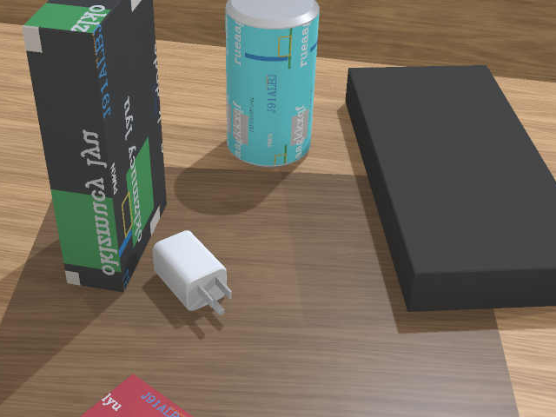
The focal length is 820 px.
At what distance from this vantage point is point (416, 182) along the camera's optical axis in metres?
0.559

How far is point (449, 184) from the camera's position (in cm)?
55.8

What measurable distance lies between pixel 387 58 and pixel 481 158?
16.19 inches

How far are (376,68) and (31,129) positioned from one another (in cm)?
28.8

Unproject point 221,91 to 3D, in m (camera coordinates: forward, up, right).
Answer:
(0.714, 0.102, -0.050)

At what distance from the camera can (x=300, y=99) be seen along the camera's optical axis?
0.594 m

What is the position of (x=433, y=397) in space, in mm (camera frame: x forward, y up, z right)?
(457, -105, 87)

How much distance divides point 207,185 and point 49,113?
185 millimetres

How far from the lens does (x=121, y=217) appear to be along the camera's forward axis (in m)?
0.487

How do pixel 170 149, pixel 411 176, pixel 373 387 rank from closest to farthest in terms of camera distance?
pixel 373 387 → pixel 411 176 → pixel 170 149

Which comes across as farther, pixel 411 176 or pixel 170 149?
pixel 170 149

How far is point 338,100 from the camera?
2.324 ft

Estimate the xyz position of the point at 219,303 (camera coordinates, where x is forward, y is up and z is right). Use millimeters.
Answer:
(509, -59, -37)

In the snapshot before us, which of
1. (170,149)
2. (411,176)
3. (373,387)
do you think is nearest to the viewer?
(373,387)

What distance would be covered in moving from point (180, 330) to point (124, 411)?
9.2cm

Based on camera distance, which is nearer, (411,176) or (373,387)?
(373,387)

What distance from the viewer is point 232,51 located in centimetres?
57.7

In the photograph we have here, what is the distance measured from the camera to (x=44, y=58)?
41.7 centimetres

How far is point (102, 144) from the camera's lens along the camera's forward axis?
1.458ft

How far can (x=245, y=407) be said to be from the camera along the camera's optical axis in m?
0.448

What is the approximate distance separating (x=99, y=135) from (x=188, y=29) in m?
0.580

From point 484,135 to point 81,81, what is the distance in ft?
1.036
